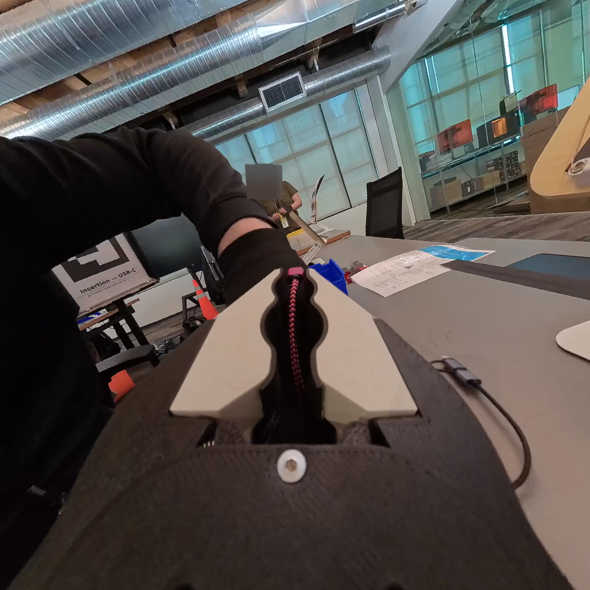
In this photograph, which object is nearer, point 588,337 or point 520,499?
point 520,499

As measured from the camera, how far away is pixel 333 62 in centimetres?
420.2

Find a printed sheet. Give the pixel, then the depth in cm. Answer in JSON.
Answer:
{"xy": [411, 265], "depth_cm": 69.7}

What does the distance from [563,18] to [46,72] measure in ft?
22.326

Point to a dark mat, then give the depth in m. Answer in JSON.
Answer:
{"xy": [526, 274], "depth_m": 0.430}

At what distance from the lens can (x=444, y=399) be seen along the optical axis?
0.067 metres

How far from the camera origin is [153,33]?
2.123 metres

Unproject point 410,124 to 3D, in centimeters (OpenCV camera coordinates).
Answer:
(210.3, -311.2, 451.2)

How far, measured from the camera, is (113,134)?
30.1cm

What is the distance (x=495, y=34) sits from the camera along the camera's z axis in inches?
163.39

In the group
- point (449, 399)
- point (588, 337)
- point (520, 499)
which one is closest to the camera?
point (449, 399)

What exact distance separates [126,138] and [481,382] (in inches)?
19.29

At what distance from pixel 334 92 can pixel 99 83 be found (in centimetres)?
370.5

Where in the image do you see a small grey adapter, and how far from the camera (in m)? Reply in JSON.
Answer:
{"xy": [459, 371], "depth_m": 0.274}

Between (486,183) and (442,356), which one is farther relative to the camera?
(486,183)

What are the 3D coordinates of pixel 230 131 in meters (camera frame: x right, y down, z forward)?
(-1.202, -3.015, 4.578)

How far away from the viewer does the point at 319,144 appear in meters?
4.834

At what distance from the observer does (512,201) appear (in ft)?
10.666

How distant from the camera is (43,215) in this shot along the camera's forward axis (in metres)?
0.285

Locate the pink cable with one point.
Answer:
(293, 326)

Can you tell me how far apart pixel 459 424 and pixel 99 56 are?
343.3 cm
